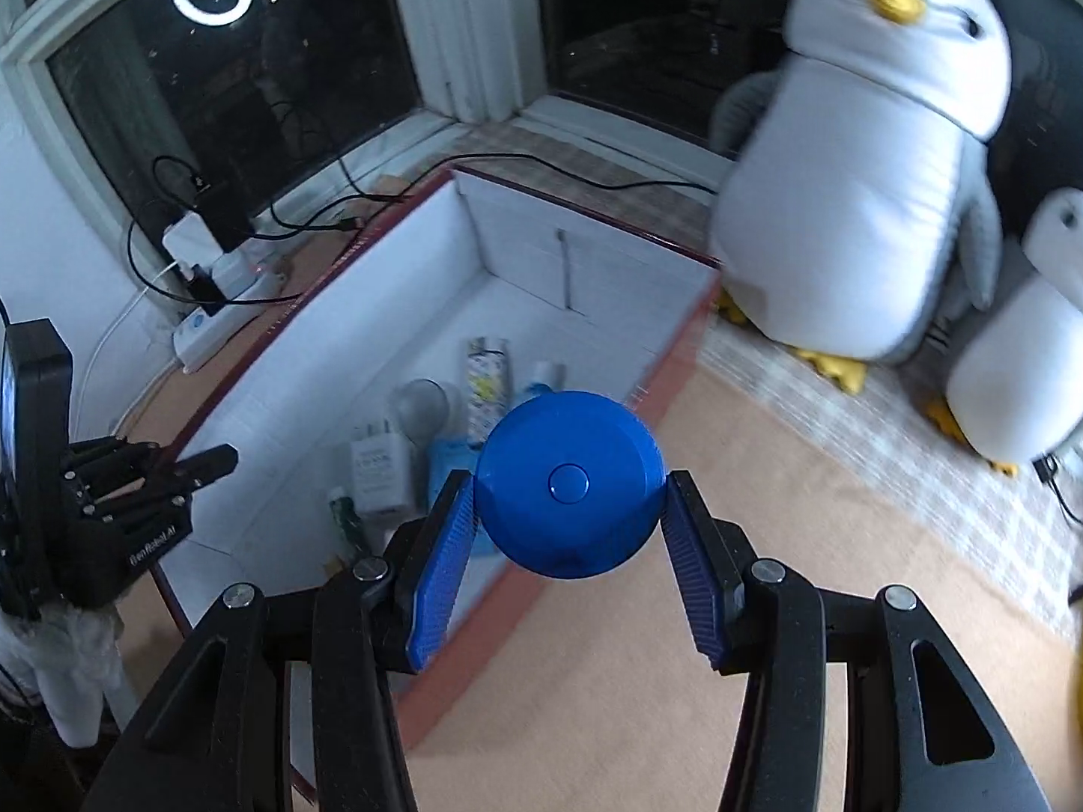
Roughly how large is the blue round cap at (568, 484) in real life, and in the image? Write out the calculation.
Actual span ≈ 4.8 cm
Edge pixels: (475, 484), (664, 484)
Span in the image = 664 - 475 = 189 px
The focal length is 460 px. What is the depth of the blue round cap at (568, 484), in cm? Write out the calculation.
Distance = focal length · actual span / span in the image = 460 · 4.8 / 189 = 11.7 cm
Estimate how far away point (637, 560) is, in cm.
24.3
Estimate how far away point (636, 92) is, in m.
0.433
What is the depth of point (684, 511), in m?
0.098
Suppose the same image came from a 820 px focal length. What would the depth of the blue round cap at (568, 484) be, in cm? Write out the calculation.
Distance = focal length · actual span / span in the image = 820 · 4.8 / 189 = 20.8 cm
